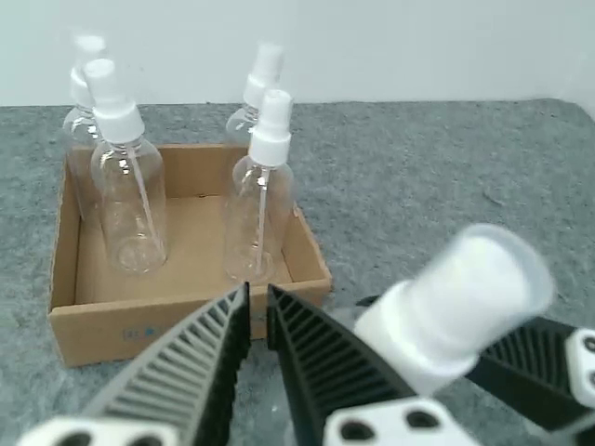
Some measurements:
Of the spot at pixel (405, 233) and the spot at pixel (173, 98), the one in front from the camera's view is the spot at pixel (405, 233).
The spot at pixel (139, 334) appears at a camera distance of 304 mm.
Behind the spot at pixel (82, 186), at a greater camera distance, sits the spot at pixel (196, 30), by 161 mm.
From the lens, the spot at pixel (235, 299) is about 121 mm away.
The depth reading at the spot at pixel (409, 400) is 81 mm.
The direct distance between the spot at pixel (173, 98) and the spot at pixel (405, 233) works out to 369 mm.
